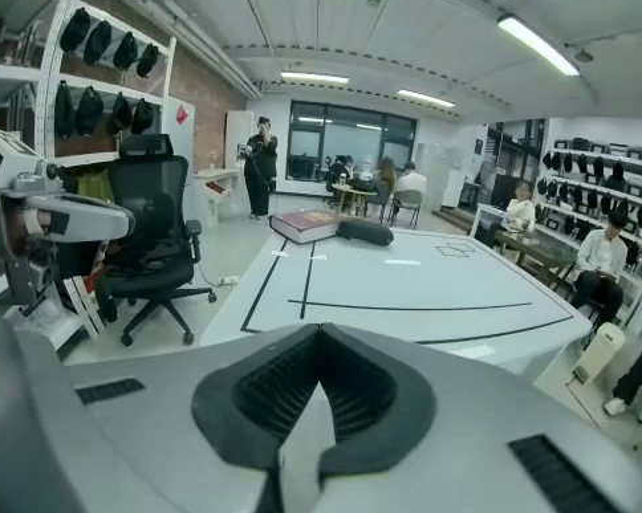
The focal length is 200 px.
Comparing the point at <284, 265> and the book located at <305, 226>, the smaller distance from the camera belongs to the point at <284, 265>.
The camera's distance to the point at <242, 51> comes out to 2.21 m.
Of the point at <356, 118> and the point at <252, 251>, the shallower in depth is the point at <252, 251>.
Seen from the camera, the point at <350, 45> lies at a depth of 2.03 m.
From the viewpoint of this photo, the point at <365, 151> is 4.76 m away.
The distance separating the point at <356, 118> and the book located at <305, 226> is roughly 5.21 m.
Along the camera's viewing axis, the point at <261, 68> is 2.93 m out.
